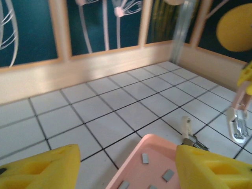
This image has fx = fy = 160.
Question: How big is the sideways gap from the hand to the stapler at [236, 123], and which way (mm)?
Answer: right: 205 mm

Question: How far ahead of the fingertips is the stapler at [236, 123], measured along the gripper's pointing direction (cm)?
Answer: about 16.6 cm

